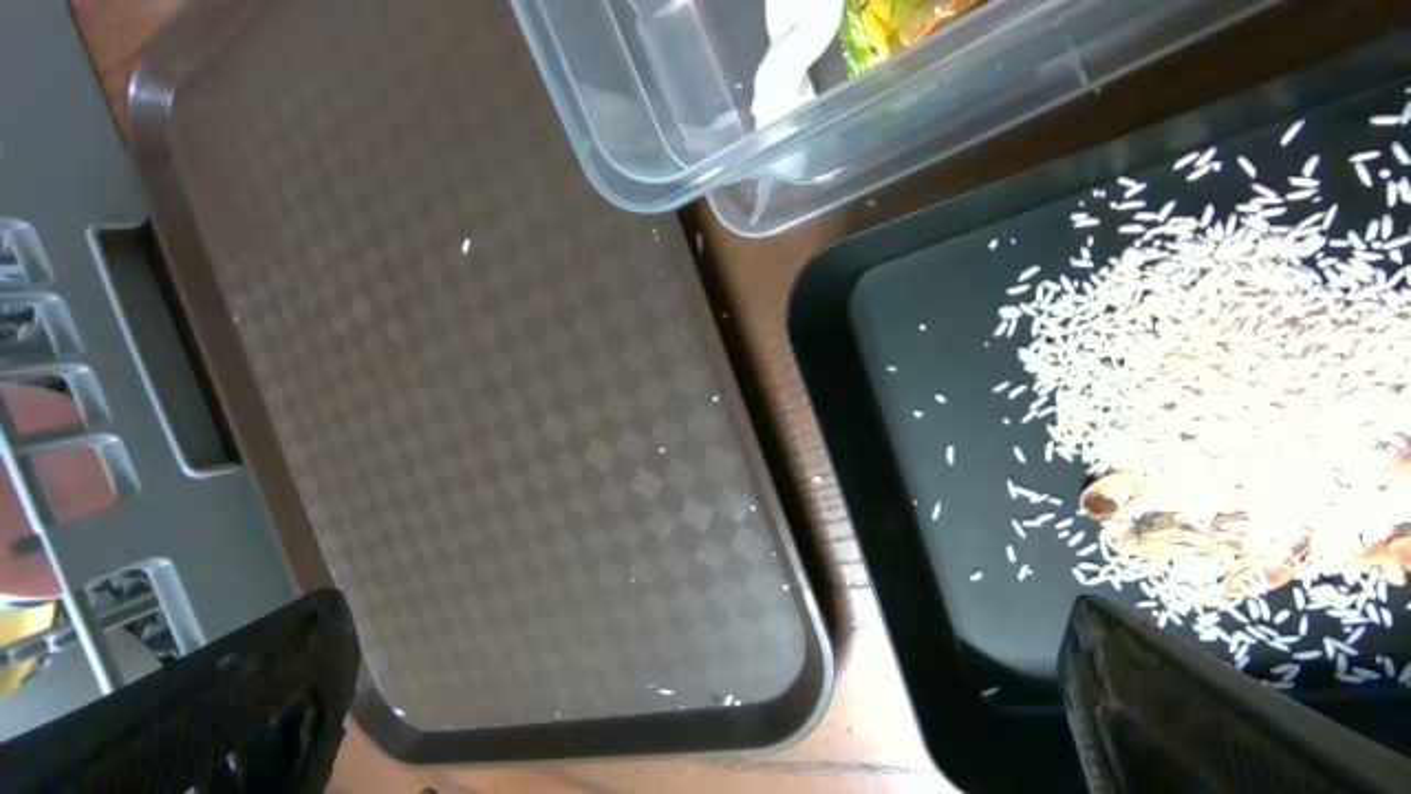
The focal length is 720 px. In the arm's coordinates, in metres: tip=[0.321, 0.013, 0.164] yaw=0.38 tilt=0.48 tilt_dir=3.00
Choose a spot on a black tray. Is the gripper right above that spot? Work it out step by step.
Black tray: at (898, 294)
Spot straight below the gripper: (905, 409)
Offset right in the image ≈ -0.004 m
Offset up in the image ≈ 0.039 m
Image right, in the arm's axes = (cos(yaw), sin(yaw)) = (cos(0.38), sin(0.38)) = (0.929, 0.371)
Image up, in the arm's axes = (-sin(yaw), cos(yaw)) = (-0.371, 0.929)
Move = offset right × image right + offset up × image up = -0.004 × (0.929, 0.371) + 0.039 × (-0.371, 0.929) = (-0.018, 0.035) m
Goal = tip + move = (0.321, 0.013) + (-0.018, 0.035) = (0.303, 0.048) m
Length of the move = √((-0.018)² + 0.035²) = 0.039 m
Lined up (within 0.02 m)? 0.039 ≥ 0.02, so no
